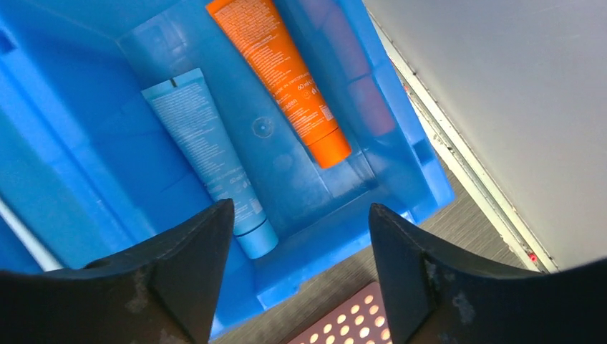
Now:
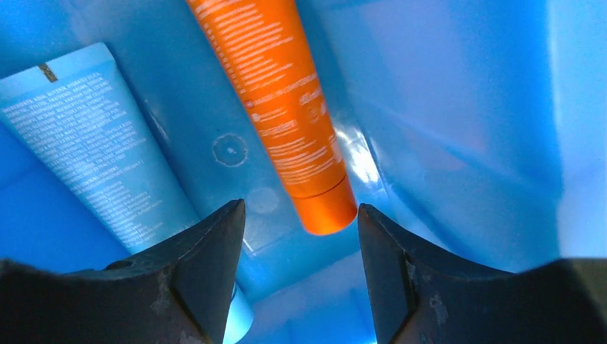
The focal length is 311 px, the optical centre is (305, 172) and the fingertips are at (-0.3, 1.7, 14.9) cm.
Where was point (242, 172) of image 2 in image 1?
[270, 140]
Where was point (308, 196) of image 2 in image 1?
[314, 141]
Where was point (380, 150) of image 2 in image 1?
[352, 116]
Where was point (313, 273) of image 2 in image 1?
[322, 217]
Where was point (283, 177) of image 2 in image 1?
[298, 133]
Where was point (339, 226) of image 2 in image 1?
[340, 158]
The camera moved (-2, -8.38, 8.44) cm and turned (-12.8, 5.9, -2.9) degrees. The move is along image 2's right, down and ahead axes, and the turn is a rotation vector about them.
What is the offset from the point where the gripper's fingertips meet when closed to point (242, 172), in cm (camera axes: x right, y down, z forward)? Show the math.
Same point in image 1: (270, 140)
Lens distortion: small
Without the rotation = (270, 140) rotated by (12.8, -5.9, 2.9) degrees = (238, 63)
Parallax in y = 63 − 172 = -109 px
Pixels from centre = 63 − 172 = -109 px
Depth = (focal length × move down − pixels from centre × move ahead) ÷ parallax = (311 × (-8.38) − (-109) × 8.44) ÷ (-109) = (-2606.18 − (-919.96)) ÷ (-109) = -1686.22 ÷ (-109) = 15.5 cm
Right of the camera = (x − centre x) × depth ÷ focal length = (242 − 305) × 15.5 ÷ 311 = -3.1 cm
Down from the camera = (y − centre y) × depth ÷ focal length = (172 − 172) × 15.5 ÷ 311 = 0.0 cm
Offset = (right, down, depth) − fingertips = (-3.1, 0.0, 15.5) − (-0.3, 1.7, 14.9) = (-2.8, -1.7, 0.6) cm
Would the fingertips close on that exact spot? no
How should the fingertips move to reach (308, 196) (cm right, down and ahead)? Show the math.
Same point in image 1: (314, 141)
Lens distortion: small
Without the rotation = (314, 141) rotated by (12.8, -5.9, 2.9) degrees = (285, 68)
Parallax in y = 68 − 196 = -128 px
Pixels from centre = 68 − 172 = -104 px
Depth = (focal length × move down − pixels from centre × move ahead) ÷ parallax = (311 × (-8.38) − (-104) × 8.44) ÷ (-128) = (-2606.18 − (-877.76)) ÷ (-128) = -1728.42 ÷ (-128) = 13.5 cm
Right of the camera = (x − centre x) × depth ÷ focal length = (308 − 305) × 13.5 ÷ 311 = 0.1 cm
Down from the camera = (y − centre y) × depth ÷ focal length = (196 − 172) × 13.5 ÷ 311 = 1.0 cm
Offset = (right, down, depth) − fingertips = (0.1, 1.0, 13.5) − (-0.3, 1.7, 14.9) = (0.4, -0.7, -1.4) cm
Would the fingertips close on that exact spot? maybe
